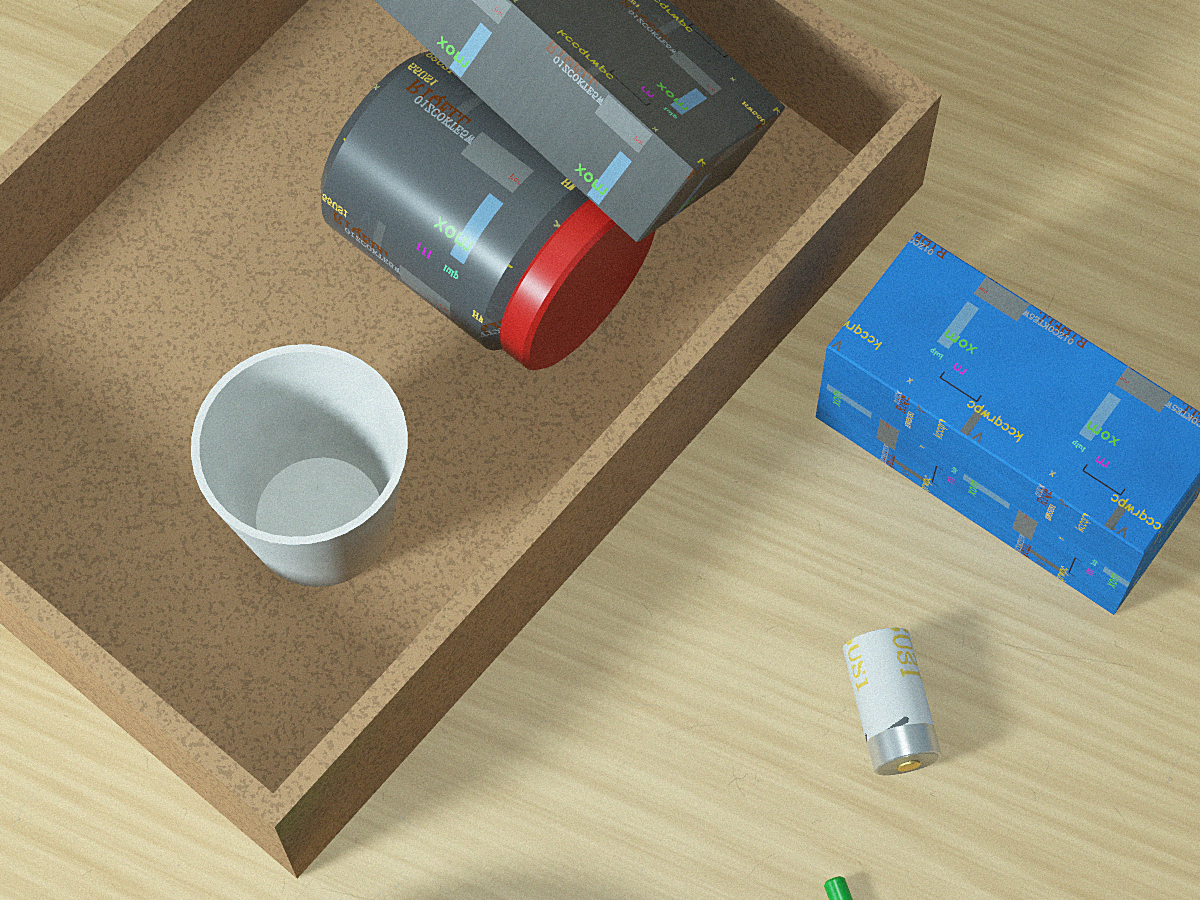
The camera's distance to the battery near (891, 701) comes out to 1060 millimeters.
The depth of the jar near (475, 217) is 1072 millimeters.
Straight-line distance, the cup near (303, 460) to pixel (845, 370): 216 millimeters.
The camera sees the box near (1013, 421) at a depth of 1056 millimeters.
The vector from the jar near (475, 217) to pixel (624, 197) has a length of 57 millimeters.
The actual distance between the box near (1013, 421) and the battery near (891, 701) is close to 113 millimeters.
